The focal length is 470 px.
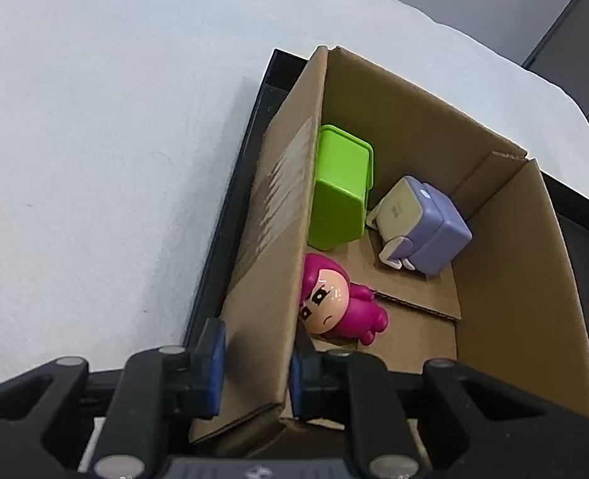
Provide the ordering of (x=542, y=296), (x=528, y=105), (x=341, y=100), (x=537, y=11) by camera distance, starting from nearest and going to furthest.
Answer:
1. (x=542, y=296)
2. (x=341, y=100)
3. (x=528, y=105)
4. (x=537, y=11)

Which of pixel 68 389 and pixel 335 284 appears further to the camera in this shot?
pixel 335 284

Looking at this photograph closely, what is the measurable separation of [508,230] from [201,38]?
0.28m

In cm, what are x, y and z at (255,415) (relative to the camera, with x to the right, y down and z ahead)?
(-1.0, 4.7, 11.9)

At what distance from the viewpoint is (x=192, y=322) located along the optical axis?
209 mm

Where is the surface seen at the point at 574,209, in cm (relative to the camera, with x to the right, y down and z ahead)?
(28.5, -2.8, 41.8)

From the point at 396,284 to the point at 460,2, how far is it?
1451 millimetres

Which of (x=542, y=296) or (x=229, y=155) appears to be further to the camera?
(x=229, y=155)

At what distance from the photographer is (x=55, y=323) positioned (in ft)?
0.63

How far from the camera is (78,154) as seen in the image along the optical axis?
0.817 feet

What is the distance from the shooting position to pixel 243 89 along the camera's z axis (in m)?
0.34

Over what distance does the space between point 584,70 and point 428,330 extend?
53.61 inches

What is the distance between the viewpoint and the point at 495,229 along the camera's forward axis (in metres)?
0.28

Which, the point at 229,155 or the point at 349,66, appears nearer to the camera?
the point at 349,66

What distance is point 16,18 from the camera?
29.5 cm

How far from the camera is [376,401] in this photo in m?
0.08

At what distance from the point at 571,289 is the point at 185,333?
0.622ft

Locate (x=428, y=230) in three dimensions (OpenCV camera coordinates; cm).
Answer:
(7.5, -0.5, 25.6)

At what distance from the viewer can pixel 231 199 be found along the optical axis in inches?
9.88

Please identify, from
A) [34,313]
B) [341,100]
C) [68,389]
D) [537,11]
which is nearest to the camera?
[68,389]

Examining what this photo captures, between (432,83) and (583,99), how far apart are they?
3.433ft

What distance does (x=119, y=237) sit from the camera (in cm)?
23.0

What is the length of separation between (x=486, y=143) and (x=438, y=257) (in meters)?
0.07
